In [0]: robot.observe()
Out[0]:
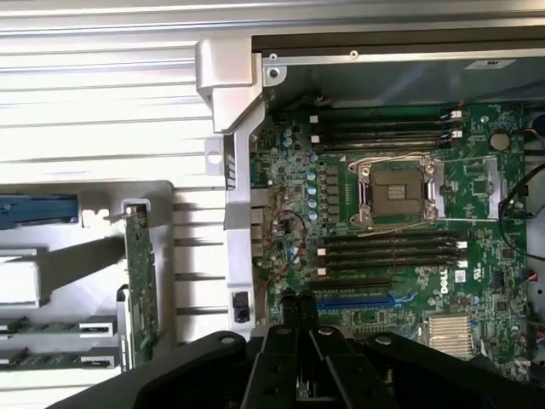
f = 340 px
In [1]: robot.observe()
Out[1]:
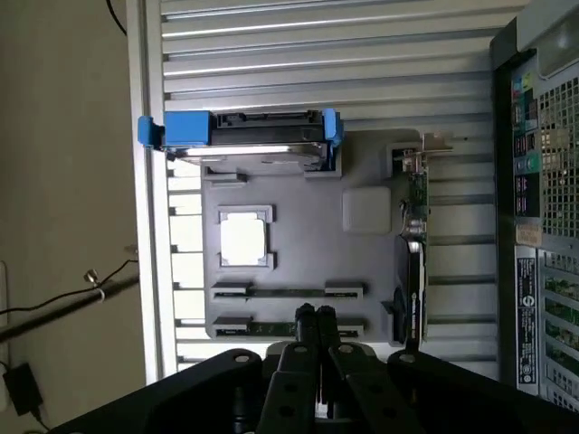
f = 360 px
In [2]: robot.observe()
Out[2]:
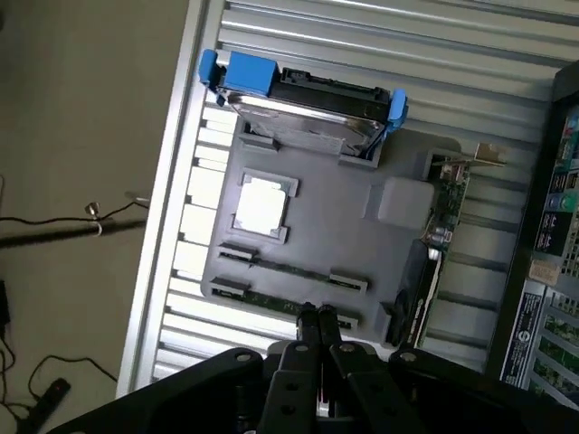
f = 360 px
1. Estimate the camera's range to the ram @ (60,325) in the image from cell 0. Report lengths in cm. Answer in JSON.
{"result_cm": 36.0}
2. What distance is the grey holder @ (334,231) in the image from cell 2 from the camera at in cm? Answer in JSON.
{"result_cm": 34.3}
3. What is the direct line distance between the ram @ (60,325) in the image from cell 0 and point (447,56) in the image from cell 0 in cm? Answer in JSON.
{"result_cm": 43.3}
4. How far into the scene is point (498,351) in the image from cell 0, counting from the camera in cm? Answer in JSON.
{"result_cm": 36.6}
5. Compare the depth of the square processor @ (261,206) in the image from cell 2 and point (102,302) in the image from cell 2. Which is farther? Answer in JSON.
{"result": "point (102,302) in the image from cell 2"}
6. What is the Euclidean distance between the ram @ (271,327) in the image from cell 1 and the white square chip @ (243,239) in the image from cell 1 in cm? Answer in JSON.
{"result_cm": 9.1}
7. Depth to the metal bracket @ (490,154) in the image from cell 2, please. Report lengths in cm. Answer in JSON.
{"result_cm": 21.6}
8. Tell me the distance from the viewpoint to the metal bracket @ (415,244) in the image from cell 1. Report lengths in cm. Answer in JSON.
{"result_cm": 27.3}
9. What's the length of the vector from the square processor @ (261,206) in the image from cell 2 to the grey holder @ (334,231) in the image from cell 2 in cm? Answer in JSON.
{"result_cm": 7.3}
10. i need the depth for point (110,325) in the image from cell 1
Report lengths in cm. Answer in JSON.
{"result_cm": 130.0}
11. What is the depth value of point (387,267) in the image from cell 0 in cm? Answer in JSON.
{"result_cm": 36.1}
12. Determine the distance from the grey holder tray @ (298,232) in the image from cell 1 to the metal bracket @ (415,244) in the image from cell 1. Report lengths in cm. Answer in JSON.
{"result_cm": 11.6}
